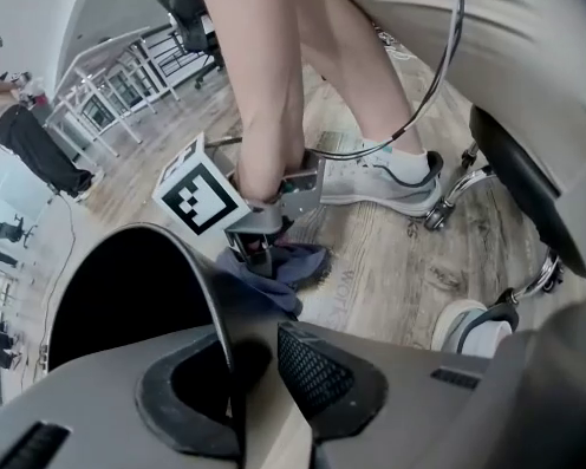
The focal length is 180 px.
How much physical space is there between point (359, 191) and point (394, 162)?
0.089 m

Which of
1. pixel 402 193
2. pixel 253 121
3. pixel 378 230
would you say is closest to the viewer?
pixel 253 121

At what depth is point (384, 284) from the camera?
0.948 ft

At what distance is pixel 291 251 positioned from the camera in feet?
0.903

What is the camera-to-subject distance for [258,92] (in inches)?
4.90

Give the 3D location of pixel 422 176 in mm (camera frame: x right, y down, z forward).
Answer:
(220, -96, 269)

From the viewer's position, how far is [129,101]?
192.4 centimetres

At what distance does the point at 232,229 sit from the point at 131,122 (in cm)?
282.3

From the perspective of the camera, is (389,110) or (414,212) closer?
(389,110)

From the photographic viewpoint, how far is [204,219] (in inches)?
5.83

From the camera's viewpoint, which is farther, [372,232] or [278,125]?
[372,232]

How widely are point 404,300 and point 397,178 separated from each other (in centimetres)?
19.9

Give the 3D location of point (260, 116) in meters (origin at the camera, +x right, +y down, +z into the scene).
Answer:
(-0.025, -0.103, 0.137)

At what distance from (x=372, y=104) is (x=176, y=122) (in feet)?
4.075

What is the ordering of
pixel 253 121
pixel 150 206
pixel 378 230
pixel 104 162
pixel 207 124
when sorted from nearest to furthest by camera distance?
1. pixel 253 121
2. pixel 378 230
3. pixel 150 206
4. pixel 207 124
5. pixel 104 162

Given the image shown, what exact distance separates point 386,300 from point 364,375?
0.265 metres

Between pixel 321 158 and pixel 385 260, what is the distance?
22.1cm

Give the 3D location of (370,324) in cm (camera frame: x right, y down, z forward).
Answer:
(12.7, 14.2, 26.4)

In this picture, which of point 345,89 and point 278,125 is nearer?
point 278,125

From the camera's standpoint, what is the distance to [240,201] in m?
0.147

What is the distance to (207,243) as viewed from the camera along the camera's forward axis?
1.288ft

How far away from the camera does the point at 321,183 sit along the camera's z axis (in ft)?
0.630

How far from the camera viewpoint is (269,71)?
11.4 cm
